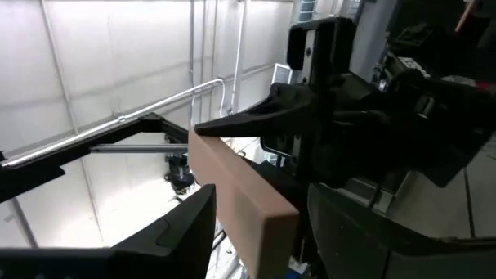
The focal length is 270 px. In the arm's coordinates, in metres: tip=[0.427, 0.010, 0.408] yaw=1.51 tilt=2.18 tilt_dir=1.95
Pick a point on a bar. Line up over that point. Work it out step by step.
Bar: pixel (243, 205)
Where the gripper would land: (265, 196)
Offset right in the picture: about -0.003 m
Offset up in the picture: about 0.011 m, ignoring height (the point only appears below the landing spot because of the viewpoint)
Picture right, in the arm's axes = (cos(yaw), sin(yaw)) = (cos(1.51), sin(1.51)) = (0.061, 0.998)
Picture up, in the arm's axes = (-sin(yaw), cos(yaw)) = (-0.998, 0.061)
Move = offset right * picture right + offset up * picture up = -0.003 * (0.061, 0.998) + 0.011 * (-0.998, 0.061) = (-0.011, -0.002) m
New position = tip + move = (0.427, 0.010) + (-0.011, -0.002) = (0.416, 0.008) m
Length of the move = sqrt((-0.011)^2 + (-0.002)^2) = 0.011 m
Lined up before moving (within 0.02 m)? 0.011 < 0.02, so yes
